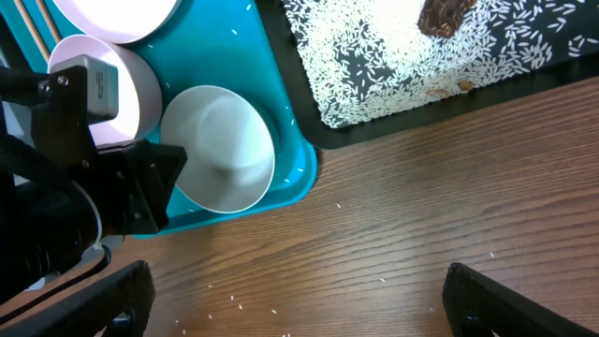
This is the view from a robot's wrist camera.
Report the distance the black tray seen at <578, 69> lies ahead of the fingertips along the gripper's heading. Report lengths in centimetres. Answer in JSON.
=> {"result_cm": 14.8}
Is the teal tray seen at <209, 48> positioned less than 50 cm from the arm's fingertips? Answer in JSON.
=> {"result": true}
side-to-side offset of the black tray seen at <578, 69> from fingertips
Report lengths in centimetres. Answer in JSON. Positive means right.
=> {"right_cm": 19.4}
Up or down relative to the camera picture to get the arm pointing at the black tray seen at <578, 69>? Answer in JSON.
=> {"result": "up"}
